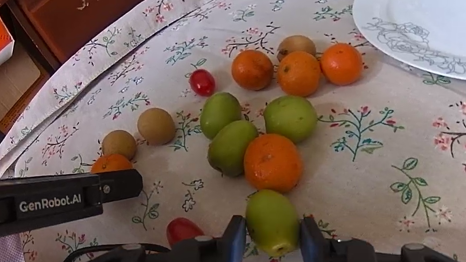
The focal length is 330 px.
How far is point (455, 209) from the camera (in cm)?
15.9
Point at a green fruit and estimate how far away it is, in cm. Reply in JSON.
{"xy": [271, 218], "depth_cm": 14.1}
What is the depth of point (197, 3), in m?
0.39
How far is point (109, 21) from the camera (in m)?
0.37
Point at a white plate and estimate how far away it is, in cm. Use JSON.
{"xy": [462, 17], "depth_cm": 24.6}
